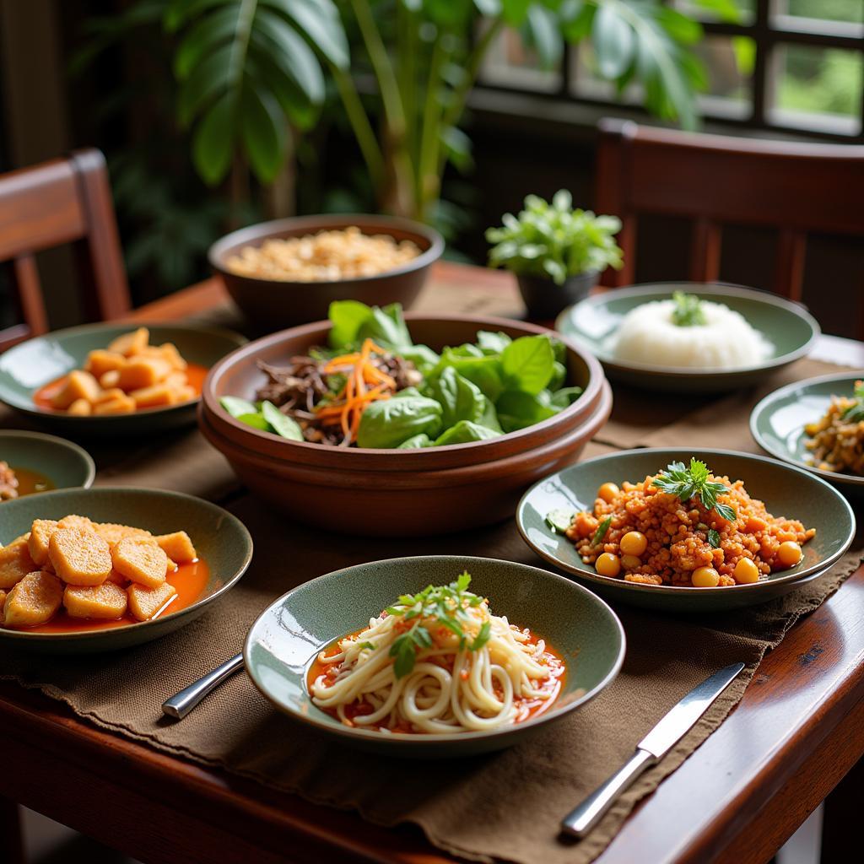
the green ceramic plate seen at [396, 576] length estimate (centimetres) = 22.8
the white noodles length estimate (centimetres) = 14.2
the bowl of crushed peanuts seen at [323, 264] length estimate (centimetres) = 21.3
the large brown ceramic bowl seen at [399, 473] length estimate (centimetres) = 25.8
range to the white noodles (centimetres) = 98.8
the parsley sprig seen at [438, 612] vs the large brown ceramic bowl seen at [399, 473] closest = parsley sprig
